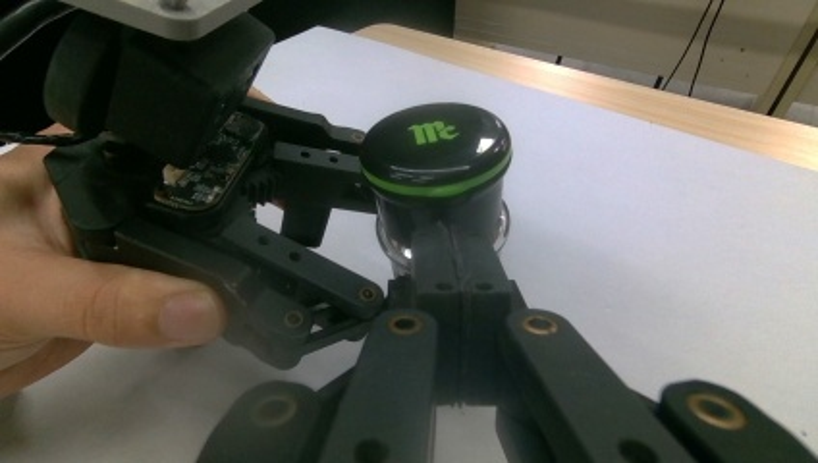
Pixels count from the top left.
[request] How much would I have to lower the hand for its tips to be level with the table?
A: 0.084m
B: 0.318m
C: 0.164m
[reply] A: 0.084m
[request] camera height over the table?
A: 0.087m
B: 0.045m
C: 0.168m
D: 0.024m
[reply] C: 0.168m
